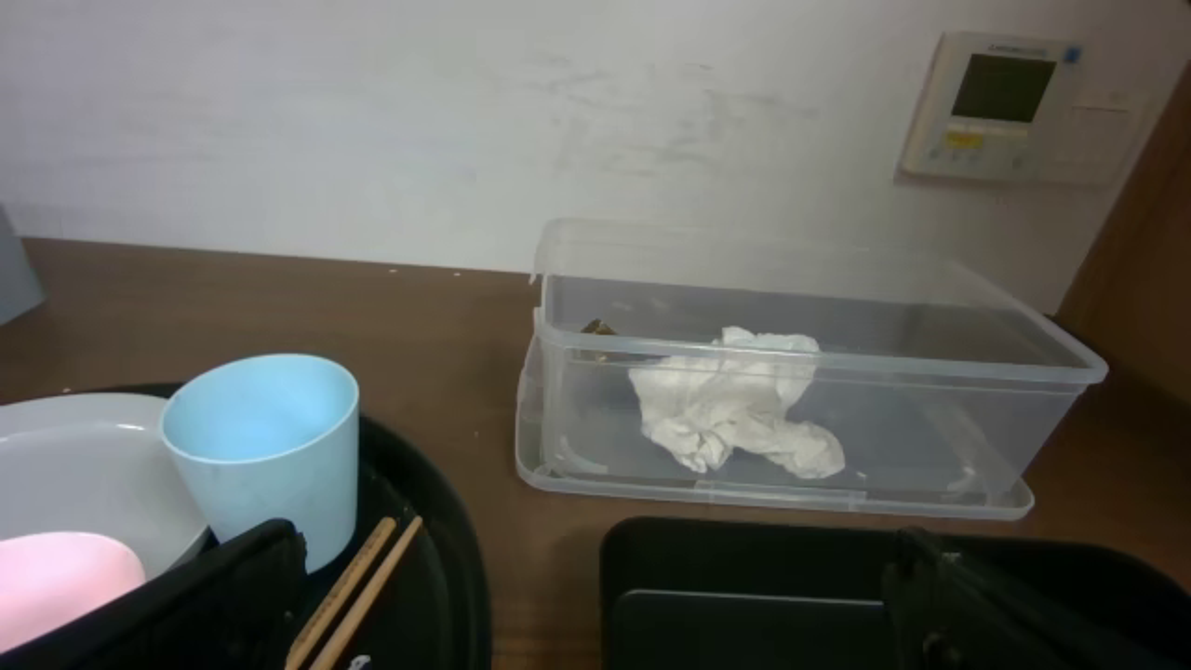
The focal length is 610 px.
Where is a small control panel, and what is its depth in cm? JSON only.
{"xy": [1005, 103], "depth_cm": 55.6}
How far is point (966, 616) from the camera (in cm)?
7.4
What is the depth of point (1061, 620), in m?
0.06
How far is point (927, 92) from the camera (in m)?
0.55
